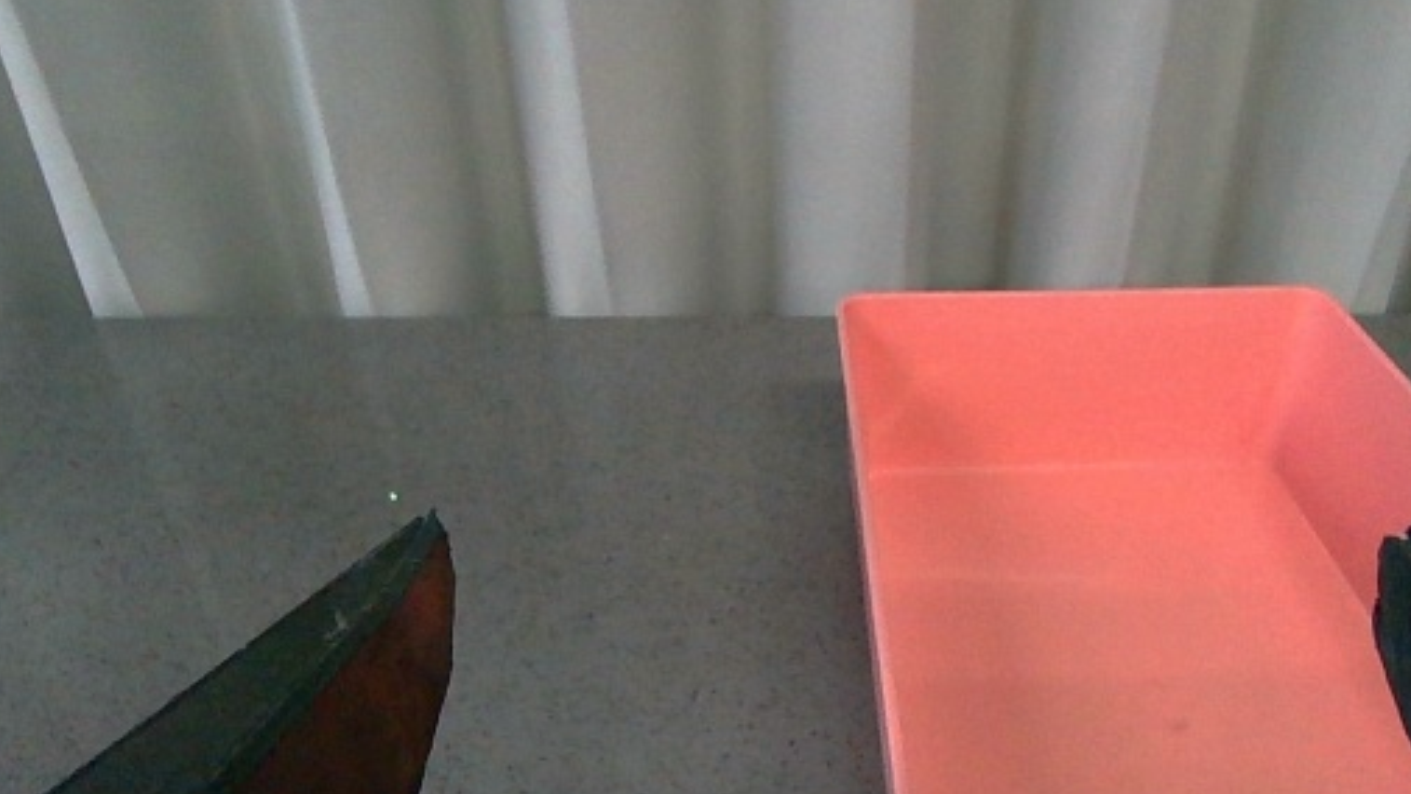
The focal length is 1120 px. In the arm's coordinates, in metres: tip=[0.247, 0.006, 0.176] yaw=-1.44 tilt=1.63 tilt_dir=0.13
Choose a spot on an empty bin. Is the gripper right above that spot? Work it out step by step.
Empty bin: at (1169, 596)
Going straight down, the gripper lands: below the picture
Error right in the picture ≈ 0.148 m
Error up in the picture ≈ 0.307 m
Picture right, in the arm's axes = (cos(yaw), sin(yaw)) = (cos(-1.44), sin(-1.44)) = (0.130, -0.991)
Picture up, in the arm's axes = (-sin(yaw), cos(yaw)) = (0.991, 0.130)
Move = error right × picture right + error up × picture up = 0.148 × (0.130, -0.991) + 0.307 × (0.991, 0.130) = (0.323, -0.107) m
Goal = tip + move = (0.247, 0.006) + (0.323, -0.107) = (0.570, -0.101) m
Length of the move = √(0.323² + (-0.107)²) = 0.340 m
Lined up (within 0.02 m)? 0.340 ≥ 0.02, so no
